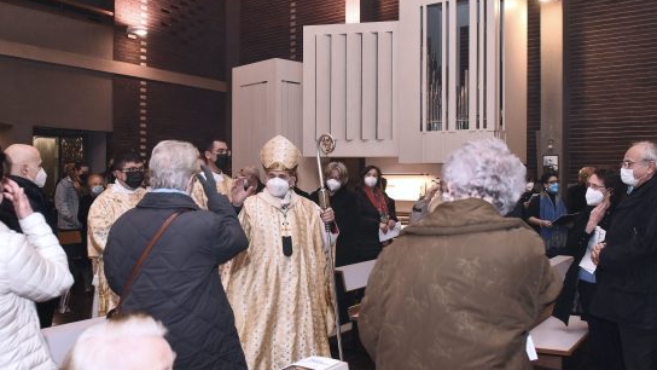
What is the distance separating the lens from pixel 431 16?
8.34 meters

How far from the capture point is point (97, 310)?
396cm

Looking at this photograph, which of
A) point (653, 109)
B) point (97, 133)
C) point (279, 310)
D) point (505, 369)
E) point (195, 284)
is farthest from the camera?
point (97, 133)

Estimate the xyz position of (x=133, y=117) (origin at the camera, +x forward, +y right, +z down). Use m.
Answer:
(10.48, -3.11, -1.07)

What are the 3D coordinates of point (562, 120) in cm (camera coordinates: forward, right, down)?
(800, 279, -77)

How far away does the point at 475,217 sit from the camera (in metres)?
1.75

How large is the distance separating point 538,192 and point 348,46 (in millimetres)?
3214

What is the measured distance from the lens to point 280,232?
3.33 metres

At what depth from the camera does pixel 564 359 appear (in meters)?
4.53

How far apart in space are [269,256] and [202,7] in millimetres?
8927

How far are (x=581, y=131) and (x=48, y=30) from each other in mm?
7355

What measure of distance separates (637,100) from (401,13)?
3016mm

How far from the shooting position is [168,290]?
2265 mm

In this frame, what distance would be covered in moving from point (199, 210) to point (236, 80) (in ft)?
25.3

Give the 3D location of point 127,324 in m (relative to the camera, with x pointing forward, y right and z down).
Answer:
(1.34, -0.41, 0.28)

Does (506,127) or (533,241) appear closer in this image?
(533,241)

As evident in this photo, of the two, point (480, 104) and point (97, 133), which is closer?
point (480, 104)

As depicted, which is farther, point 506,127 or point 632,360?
point 506,127

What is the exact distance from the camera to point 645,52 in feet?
25.7

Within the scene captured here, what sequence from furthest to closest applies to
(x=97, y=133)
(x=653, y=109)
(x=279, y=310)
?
(x=97, y=133)
(x=653, y=109)
(x=279, y=310)

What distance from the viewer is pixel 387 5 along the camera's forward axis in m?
9.78

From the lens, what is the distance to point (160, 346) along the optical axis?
1.33 m

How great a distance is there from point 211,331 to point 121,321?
40.5 inches
